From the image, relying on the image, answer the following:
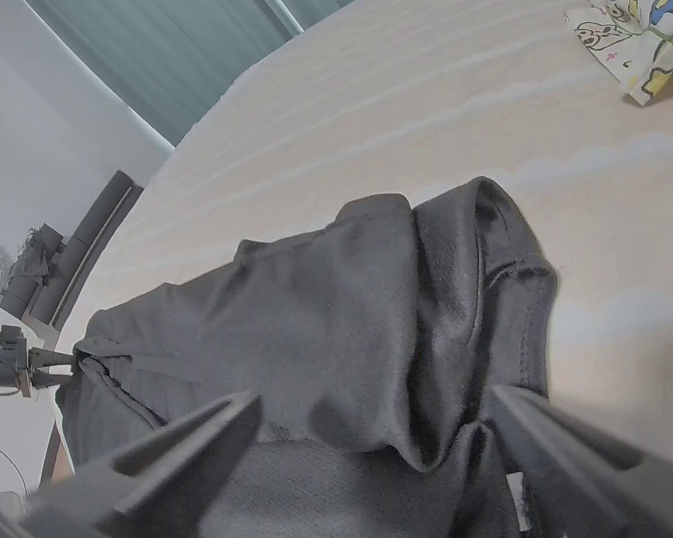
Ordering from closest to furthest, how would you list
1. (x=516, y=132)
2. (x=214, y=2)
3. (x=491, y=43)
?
(x=516, y=132)
(x=491, y=43)
(x=214, y=2)

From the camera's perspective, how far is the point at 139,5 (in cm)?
123.3

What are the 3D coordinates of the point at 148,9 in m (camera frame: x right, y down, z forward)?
(-1.182, -1.501, 1.256)

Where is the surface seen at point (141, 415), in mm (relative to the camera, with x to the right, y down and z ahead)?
(-169, 127, 225)

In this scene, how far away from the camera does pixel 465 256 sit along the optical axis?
0.352ft

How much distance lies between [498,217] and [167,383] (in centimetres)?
27.3

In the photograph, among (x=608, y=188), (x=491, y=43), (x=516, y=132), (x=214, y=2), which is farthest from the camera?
(x=214, y=2)

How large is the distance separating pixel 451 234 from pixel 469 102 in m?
0.13

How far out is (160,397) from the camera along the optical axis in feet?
0.76

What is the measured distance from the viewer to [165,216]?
51.9cm

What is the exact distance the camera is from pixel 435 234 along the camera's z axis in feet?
0.42

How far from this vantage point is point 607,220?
0.307 feet

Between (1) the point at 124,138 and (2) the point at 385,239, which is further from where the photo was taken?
(1) the point at 124,138

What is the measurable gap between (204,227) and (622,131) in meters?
0.39

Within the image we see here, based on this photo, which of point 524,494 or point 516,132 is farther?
point 516,132

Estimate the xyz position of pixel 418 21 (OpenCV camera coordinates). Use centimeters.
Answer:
(10.9, -34.7, 33.2)

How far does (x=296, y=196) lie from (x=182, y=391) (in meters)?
0.18

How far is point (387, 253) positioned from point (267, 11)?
5.664 feet

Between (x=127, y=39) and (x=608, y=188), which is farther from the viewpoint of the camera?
(x=127, y=39)

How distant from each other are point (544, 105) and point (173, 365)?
33.5 centimetres

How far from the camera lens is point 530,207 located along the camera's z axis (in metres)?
0.12

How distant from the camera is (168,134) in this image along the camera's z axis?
87.05 inches

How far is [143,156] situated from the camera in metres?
2.10
